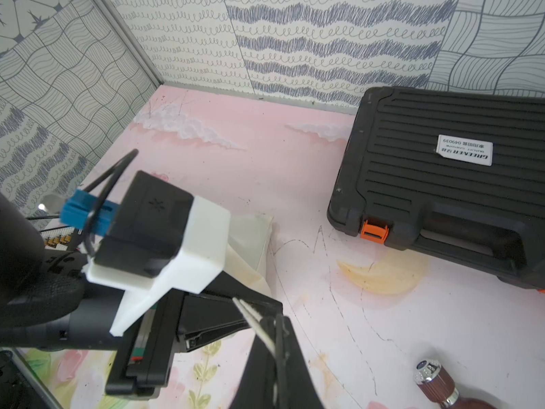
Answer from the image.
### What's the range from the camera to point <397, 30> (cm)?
around 38.2 cm

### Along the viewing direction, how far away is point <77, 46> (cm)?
around 59.5 cm

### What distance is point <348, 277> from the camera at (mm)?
around 380 mm

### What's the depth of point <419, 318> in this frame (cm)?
around 33.5 cm

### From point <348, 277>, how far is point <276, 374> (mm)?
around 342 mm

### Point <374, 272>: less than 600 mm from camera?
yep

